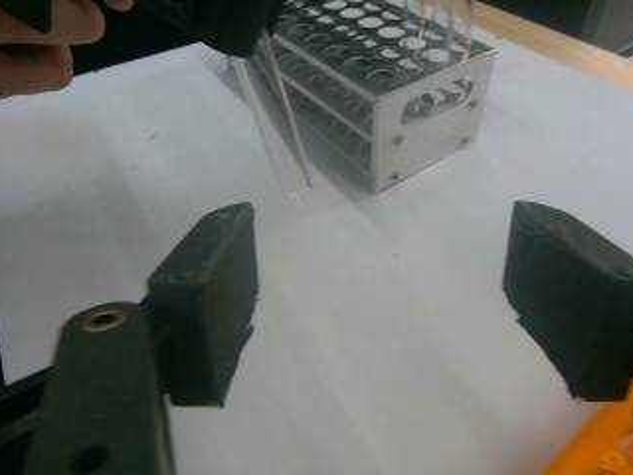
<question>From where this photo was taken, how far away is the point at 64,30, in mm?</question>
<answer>Around 174 mm</answer>
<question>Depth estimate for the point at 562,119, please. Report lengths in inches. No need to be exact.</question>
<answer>Around 13 in</answer>
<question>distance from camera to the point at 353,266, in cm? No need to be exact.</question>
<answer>Around 26 cm</answer>
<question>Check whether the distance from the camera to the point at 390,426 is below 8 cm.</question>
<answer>No</answer>
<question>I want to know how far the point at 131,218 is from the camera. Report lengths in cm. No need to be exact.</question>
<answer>Around 30 cm</answer>
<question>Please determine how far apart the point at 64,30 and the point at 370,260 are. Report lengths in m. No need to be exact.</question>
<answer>Around 0.18 m</answer>
